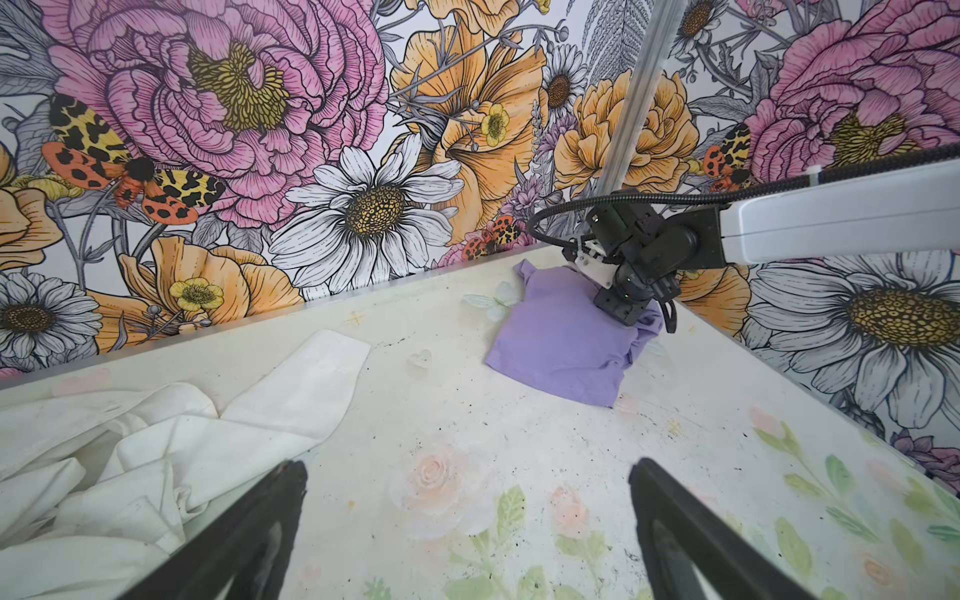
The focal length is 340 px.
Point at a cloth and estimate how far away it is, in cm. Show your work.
Position in the image: (565, 348)
Edges: (512, 310), (633, 360)
Size in the image = √((633 − 512)² + (360 − 310)²) = 131 px
Physical size ≈ 20.7 cm
Distance = focal length × physical size ÷ size in the image = 340 × 20.7 ÷ 131 = 53.7 cm
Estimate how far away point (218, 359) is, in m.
0.469
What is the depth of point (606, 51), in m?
0.638
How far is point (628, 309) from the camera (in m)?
0.508
